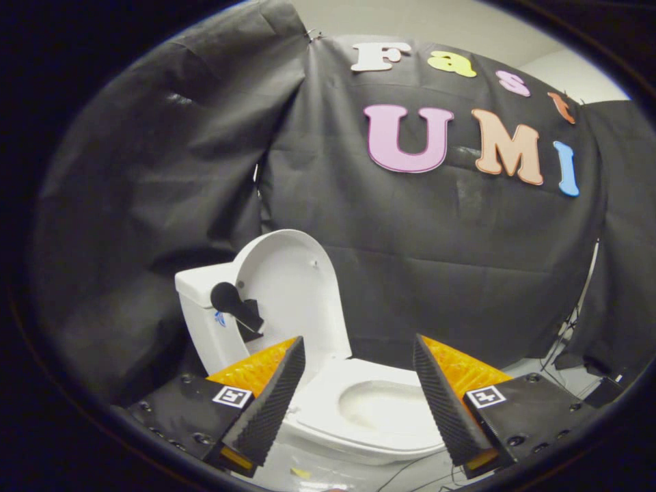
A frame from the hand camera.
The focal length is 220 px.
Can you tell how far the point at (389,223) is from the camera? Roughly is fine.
Approx. 673 mm
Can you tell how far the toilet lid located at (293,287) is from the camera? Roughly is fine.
Approx. 457 mm
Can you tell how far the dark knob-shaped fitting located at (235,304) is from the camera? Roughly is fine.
Approx. 271 mm
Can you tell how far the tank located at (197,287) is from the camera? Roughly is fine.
Approx. 293 mm
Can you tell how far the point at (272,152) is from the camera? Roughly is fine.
Approx. 729 mm
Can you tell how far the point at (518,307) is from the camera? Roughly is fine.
Approx. 580 mm
